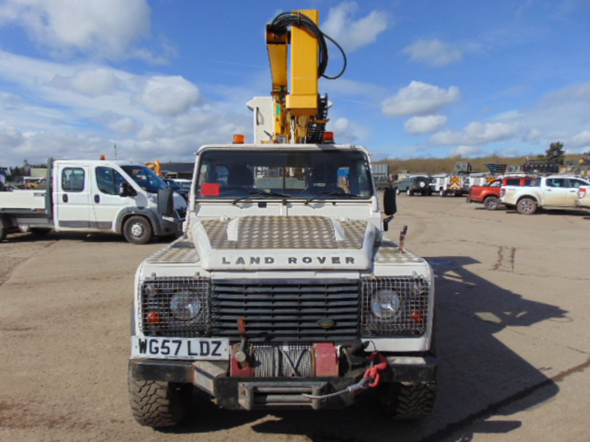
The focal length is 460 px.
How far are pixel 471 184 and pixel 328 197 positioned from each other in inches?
1296

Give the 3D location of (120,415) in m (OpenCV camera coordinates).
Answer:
(-1.30, 1.46, 3.46)

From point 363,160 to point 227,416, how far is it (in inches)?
104

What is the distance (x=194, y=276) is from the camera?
9.56 feet

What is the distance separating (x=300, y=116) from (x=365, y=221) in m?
1.69

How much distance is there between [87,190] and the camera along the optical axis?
11.2 metres

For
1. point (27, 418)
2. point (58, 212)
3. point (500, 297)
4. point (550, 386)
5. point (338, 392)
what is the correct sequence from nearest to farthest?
1. point (338, 392)
2. point (27, 418)
3. point (550, 386)
4. point (500, 297)
5. point (58, 212)

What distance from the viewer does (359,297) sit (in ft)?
9.61

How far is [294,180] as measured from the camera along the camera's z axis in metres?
4.56

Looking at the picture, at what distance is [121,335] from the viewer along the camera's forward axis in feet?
16.7

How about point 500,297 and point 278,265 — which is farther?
point 500,297

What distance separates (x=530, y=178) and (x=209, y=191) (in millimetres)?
21620

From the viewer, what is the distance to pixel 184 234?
4422 millimetres

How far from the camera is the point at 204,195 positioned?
4.46m

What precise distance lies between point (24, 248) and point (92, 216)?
1.76 m

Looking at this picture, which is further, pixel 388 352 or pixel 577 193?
pixel 577 193

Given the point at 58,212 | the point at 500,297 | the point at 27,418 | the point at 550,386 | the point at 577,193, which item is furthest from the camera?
the point at 577,193

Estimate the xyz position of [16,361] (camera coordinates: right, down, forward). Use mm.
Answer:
(-2640, 1331, 4379)

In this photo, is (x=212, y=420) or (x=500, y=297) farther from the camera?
(x=500, y=297)

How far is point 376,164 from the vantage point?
58.6 m

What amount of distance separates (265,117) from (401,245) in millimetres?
5983

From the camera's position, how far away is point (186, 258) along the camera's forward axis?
3225mm

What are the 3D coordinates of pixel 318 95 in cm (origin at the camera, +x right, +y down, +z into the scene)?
(25, -133, 491)
